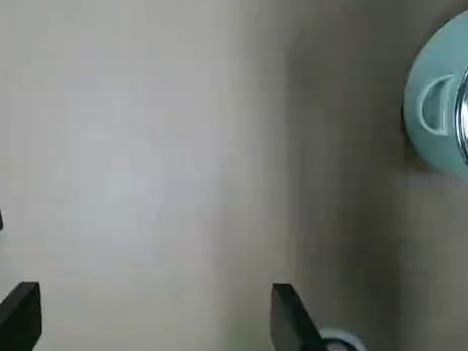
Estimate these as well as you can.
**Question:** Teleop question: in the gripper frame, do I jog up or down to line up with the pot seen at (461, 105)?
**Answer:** It's up in the gripper's frame.

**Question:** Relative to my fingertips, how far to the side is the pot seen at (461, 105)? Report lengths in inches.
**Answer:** Roughly 12.6 inches to the right.

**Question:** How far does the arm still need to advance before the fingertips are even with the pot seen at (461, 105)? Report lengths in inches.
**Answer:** Estimated 11.8 inches.

